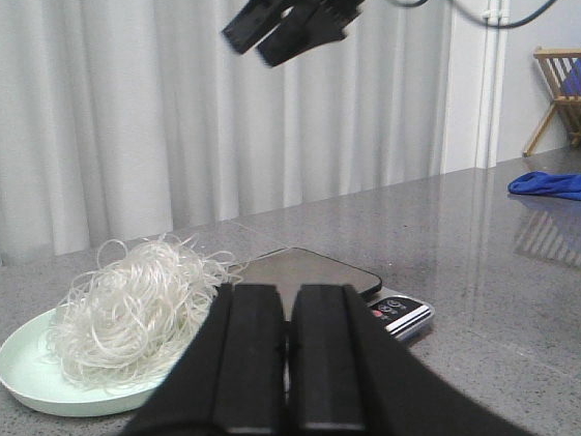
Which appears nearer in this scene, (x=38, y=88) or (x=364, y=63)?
(x=38, y=88)

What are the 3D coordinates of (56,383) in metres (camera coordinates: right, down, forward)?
(-0.185, 0.131, 0.410)

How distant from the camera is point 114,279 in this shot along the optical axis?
0.426 meters

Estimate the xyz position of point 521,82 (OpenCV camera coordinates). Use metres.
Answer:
(0.586, -0.345, 1.290)

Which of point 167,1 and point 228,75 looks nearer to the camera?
point 167,1

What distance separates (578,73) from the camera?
135.1 cm

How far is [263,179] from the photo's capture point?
0.903m

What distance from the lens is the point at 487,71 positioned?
1189 mm

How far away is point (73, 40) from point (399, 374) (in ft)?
2.363

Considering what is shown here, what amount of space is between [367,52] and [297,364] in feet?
3.174

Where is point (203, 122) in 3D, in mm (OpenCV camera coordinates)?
(-141, -154, 818)

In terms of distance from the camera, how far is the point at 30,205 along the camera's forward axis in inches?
27.17

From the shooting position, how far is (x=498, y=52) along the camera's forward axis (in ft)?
3.860

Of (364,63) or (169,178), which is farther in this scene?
(364,63)

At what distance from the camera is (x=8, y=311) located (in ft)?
1.779

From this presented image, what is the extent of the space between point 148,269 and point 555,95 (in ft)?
4.365

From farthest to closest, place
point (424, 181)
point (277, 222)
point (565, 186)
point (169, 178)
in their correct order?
point (424, 181), point (565, 186), point (277, 222), point (169, 178)

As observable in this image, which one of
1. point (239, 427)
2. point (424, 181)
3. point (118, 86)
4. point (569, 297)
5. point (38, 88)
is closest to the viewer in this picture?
point (239, 427)

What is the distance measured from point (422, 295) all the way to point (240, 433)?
0.516m

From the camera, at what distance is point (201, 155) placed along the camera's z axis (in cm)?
83.4

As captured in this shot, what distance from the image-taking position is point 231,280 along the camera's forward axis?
0.524 meters

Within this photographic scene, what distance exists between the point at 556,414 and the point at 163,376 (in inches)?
11.53

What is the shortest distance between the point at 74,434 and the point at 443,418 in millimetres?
359
